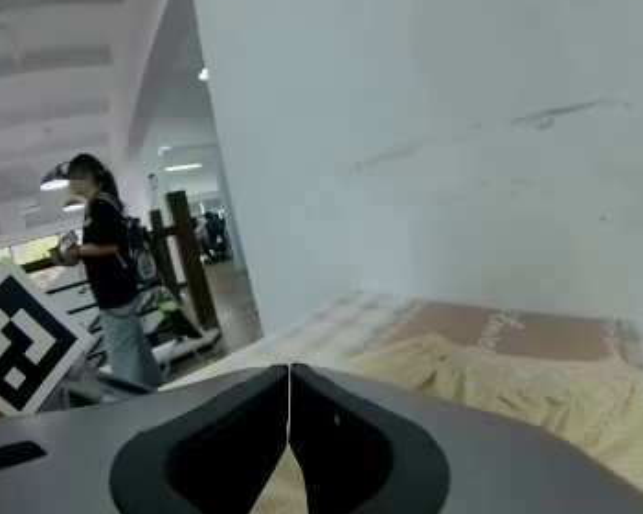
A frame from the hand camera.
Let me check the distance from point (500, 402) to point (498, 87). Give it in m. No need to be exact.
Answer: 0.40 metres.
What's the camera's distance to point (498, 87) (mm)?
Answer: 329 millimetres.
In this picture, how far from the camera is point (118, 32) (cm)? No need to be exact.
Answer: 211 centimetres.
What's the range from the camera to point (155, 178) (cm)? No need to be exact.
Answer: 184 centimetres.
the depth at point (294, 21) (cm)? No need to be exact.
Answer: 54 centimetres.
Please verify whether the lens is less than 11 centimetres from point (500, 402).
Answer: No.
